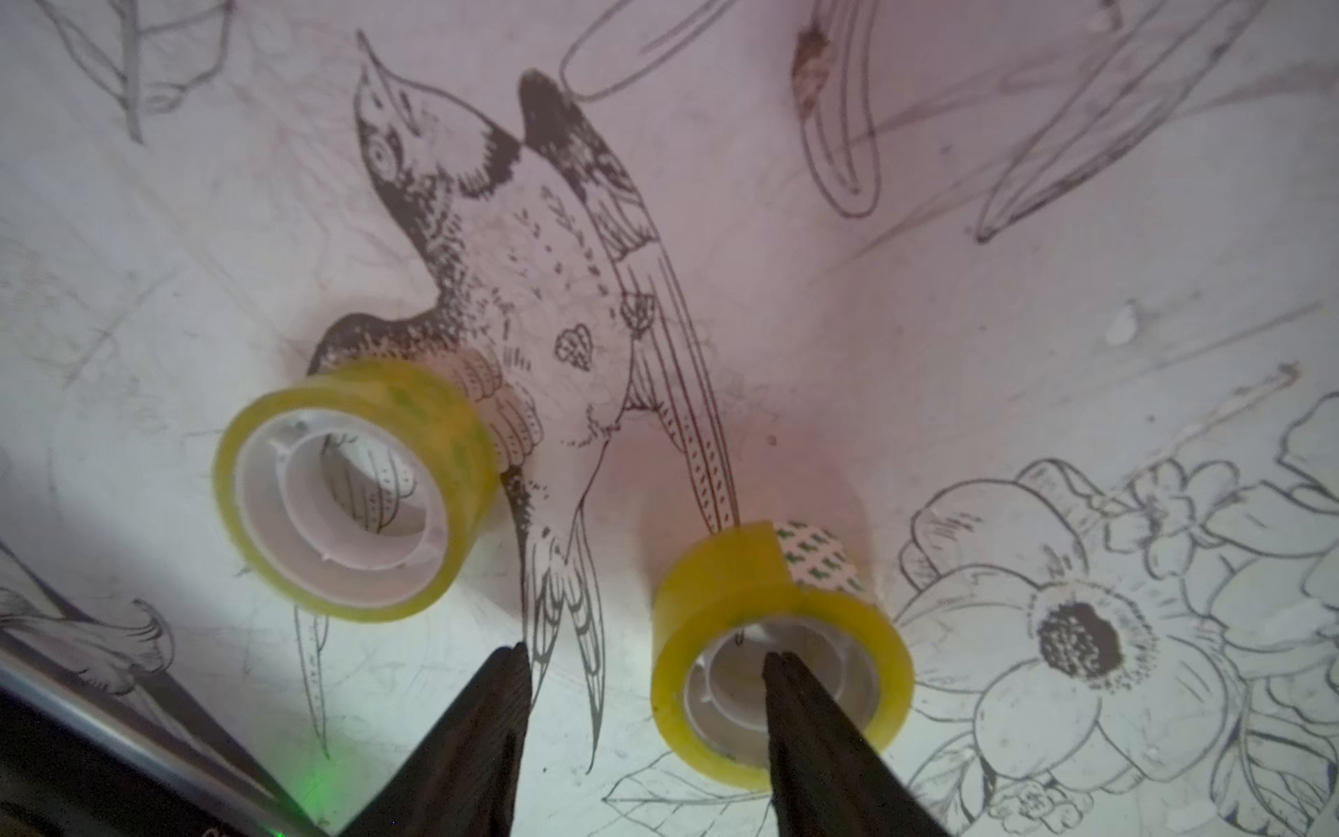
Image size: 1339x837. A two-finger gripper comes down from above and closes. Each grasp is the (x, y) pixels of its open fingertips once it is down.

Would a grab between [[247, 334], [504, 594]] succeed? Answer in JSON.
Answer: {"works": true}

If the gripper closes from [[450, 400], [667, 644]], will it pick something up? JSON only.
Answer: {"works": false, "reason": "finger_hits_object"}

